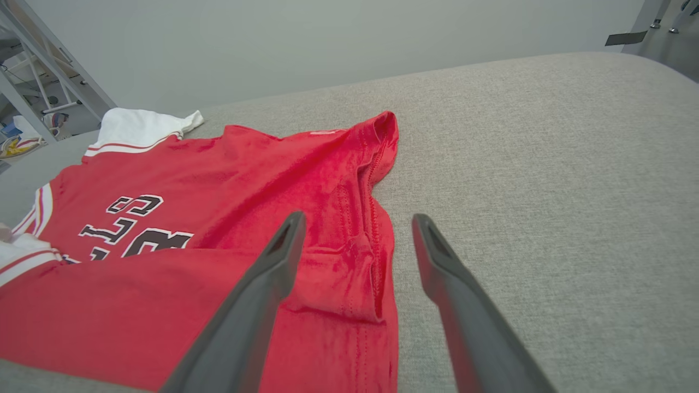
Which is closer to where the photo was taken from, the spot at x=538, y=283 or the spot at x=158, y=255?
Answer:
The spot at x=538, y=283
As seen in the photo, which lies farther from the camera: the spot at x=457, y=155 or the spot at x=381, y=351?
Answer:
The spot at x=457, y=155
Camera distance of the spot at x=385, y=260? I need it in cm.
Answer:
17.2 cm
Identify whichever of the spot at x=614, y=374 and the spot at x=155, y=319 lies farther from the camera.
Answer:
The spot at x=155, y=319
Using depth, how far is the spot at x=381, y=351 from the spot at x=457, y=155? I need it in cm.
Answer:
16.3 cm
